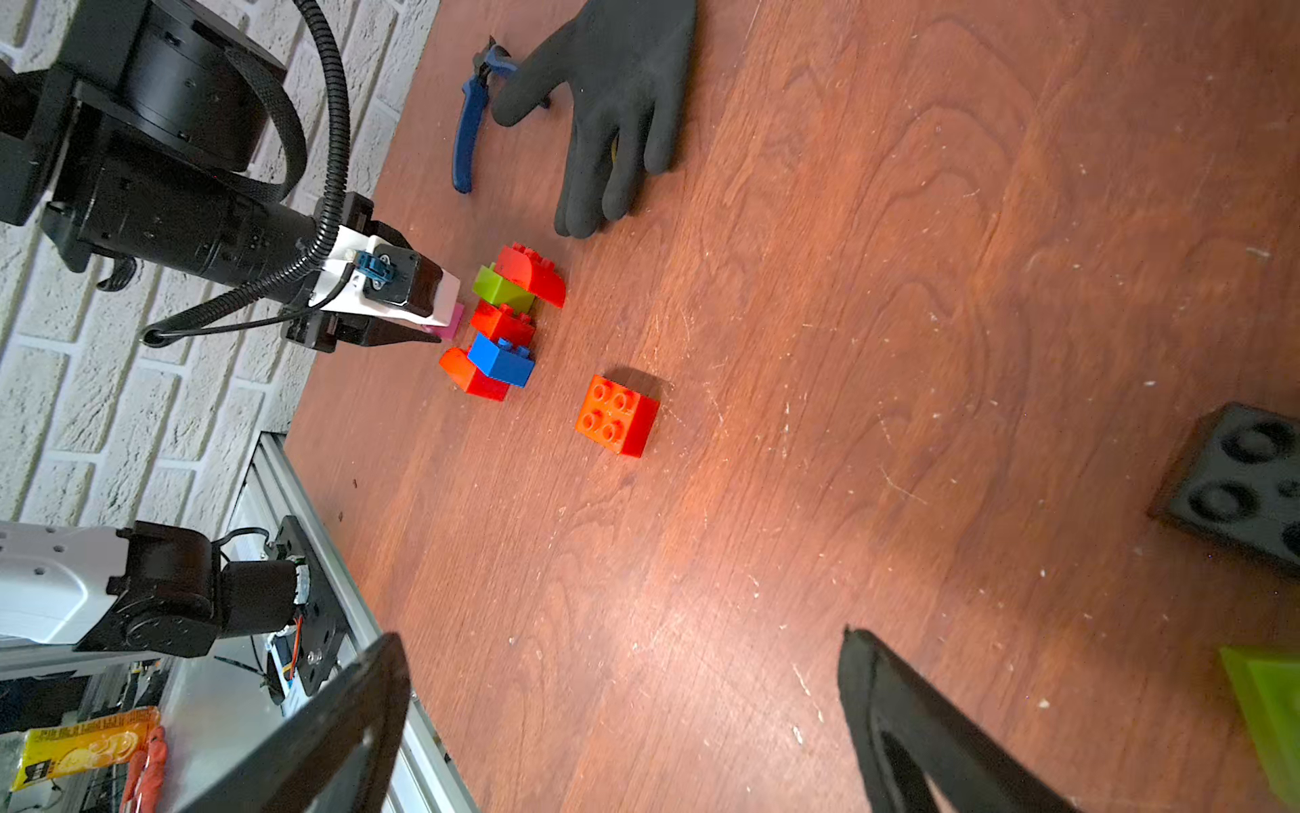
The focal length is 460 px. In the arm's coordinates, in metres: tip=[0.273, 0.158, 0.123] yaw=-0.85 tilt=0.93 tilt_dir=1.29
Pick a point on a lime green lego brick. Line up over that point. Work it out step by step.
Lime green lego brick: pixel (494, 286)
Going straight down, the gripper lands at: (798, 603)
Gap right in the image ~ -0.182 m
Gap up in the image ~ 0.180 m
Image right, in the arm's axes = (cos(yaw), sin(yaw)) = (cos(-0.85), sin(-0.85)) = (0.660, -0.751)
Image up, in the arm's axes = (-sin(yaw), cos(yaw)) = (0.751, 0.660)
Move = gap right * image right + gap up * image up = -0.182 * (0.660, -0.751) + 0.180 * (0.751, 0.660) = (0.015, 0.255) m
Goal = tip + move = (0.273, 0.158) + (0.015, 0.255) = (0.288, 0.413) m
Length of the move = sqrt(0.015**2 + 0.255**2) = 0.255 m
Lined up already (within 0.02 m)? 0.255 >= 0.02, so no
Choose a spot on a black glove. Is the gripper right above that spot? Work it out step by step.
Black glove: pixel (620, 52)
Going straight down, the gripper lands at: (798, 603)
Gap right in the image ~ -0.078 m
Gap up in the image ~ 0.305 m
Image right, in the arm's axes = (cos(yaw), sin(yaw)) = (cos(-0.85), sin(-0.85)) = (0.660, -0.751)
Image up, in the arm's axes = (-sin(yaw), cos(yaw)) = (0.751, 0.660)
Move = gap right * image right + gap up * image up = -0.078 * (0.660, -0.751) + 0.305 * (0.751, 0.660) = (0.178, 0.260) m
Goal = tip + move = (0.273, 0.158) + (0.178, 0.260) = (0.451, 0.418) m
Length of the move = sqrt(0.178**2 + 0.260**2) = 0.315 m
Lined up (within 0.02 m)? 0.315 >= 0.02, so no
